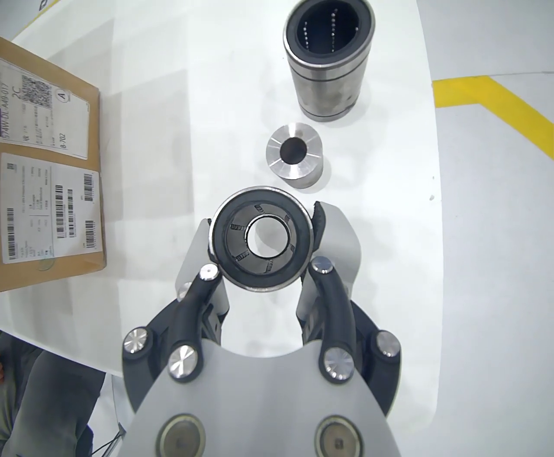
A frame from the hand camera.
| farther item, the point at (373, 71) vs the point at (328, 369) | the point at (373, 71) |
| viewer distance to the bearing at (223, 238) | 10 cm |
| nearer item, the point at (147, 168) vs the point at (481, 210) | the point at (147, 168) |
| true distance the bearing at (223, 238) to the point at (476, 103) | 96 cm |
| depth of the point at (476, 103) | 61 cm |
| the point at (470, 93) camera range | 61 cm |
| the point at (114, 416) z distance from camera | 61 cm |
